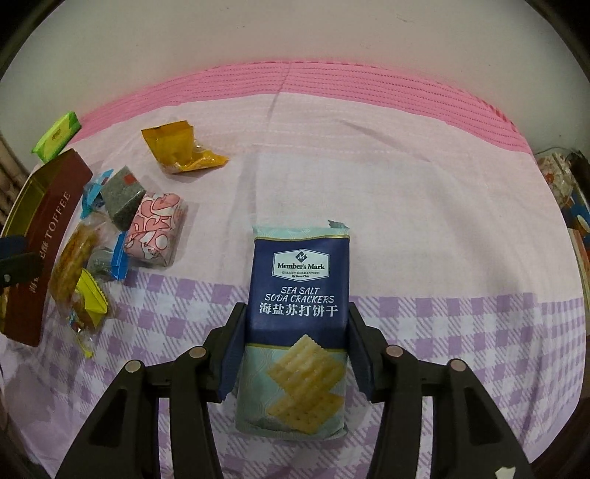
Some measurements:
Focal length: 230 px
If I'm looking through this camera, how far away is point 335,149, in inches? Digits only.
7.3
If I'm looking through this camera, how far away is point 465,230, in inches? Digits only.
5.8
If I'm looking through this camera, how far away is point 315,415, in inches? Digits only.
3.3
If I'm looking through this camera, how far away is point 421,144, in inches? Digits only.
7.7
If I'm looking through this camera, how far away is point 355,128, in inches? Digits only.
8.0
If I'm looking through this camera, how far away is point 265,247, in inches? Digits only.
4.9
